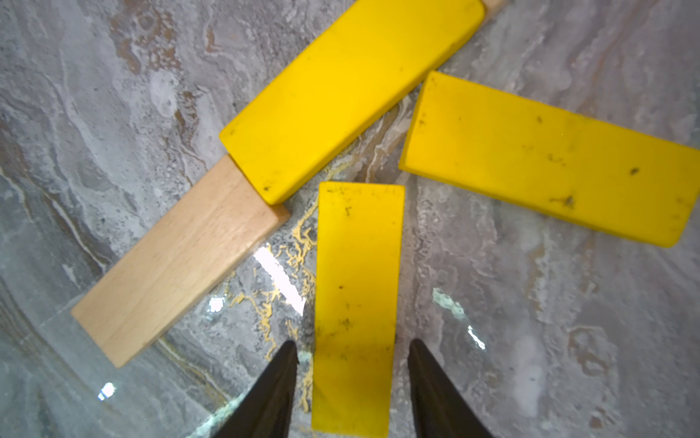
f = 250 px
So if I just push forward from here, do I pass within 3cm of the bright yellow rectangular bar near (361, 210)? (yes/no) No.
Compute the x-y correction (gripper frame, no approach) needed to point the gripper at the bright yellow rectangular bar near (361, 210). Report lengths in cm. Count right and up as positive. [0.3, 5.1]
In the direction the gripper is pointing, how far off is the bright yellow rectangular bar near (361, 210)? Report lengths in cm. 1.4
